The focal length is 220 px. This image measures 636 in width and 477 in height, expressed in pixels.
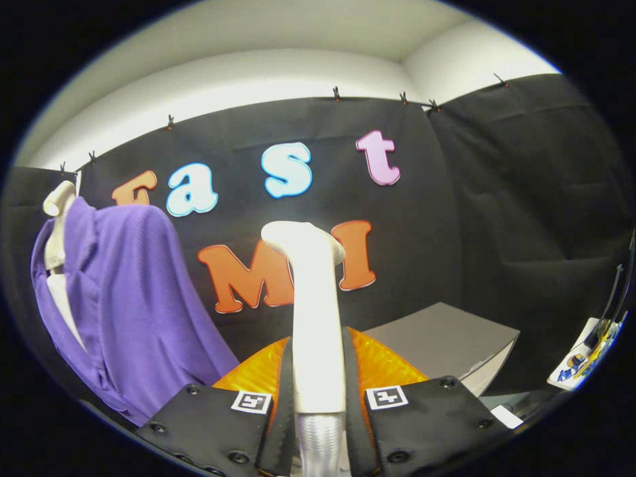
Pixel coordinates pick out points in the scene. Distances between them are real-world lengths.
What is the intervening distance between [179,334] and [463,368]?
49.2cm

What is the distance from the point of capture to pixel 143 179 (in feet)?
2.520

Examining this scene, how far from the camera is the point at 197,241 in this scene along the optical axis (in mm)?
817

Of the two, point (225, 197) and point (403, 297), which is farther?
point (403, 297)

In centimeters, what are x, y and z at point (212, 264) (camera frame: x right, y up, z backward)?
(-42.7, -11.9, -81.9)

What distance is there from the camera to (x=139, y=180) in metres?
0.762

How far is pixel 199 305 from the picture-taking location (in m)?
0.230

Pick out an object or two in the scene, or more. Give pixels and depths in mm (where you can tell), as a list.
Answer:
- pale stand (61, 223)
- ribbed silvery hose (320, 443)
- purple garment (133, 304)
- grey box (450, 342): 403 mm
- garment steamer (315, 312): 114 mm

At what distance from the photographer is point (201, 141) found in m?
0.831

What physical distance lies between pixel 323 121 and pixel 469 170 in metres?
0.841

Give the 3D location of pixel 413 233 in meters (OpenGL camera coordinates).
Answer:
(0.460, 0.033, -1.002)

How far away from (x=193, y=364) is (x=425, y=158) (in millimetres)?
1312

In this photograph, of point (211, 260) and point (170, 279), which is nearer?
point (170, 279)

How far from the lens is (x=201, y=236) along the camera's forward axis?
82.0 cm

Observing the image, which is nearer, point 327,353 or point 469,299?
point 327,353

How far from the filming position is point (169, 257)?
0.210 metres

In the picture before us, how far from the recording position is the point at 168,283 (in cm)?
19.9

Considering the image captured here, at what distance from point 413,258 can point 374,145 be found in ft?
2.194
